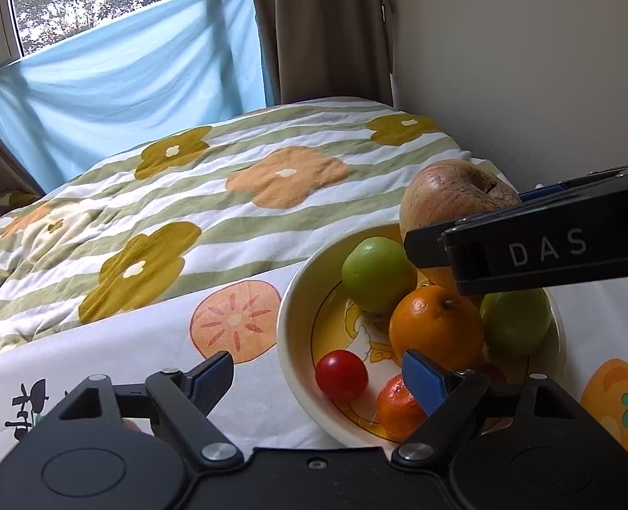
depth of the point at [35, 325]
Approx. 21 inches.
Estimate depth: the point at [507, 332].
Approx. 7 inches.
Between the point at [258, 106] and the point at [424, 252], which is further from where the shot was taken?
The point at [258, 106].
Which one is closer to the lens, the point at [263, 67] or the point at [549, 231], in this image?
The point at [549, 231].
